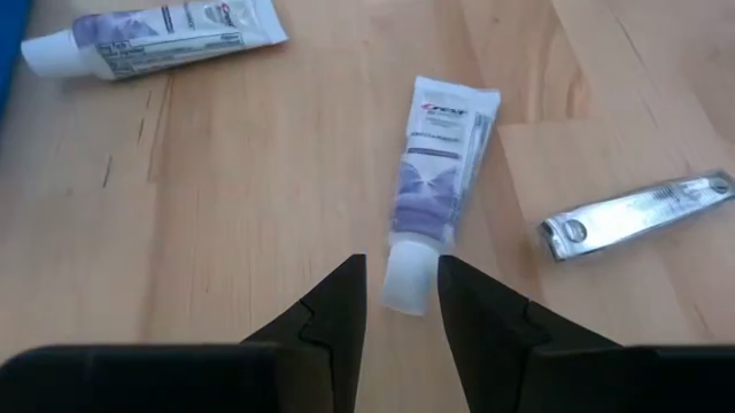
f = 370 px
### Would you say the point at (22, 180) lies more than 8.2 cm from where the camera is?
yep

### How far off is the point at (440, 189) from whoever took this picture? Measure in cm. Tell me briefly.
12.3 cm.

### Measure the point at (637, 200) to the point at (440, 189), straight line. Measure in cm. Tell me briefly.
7.2 cm or so.

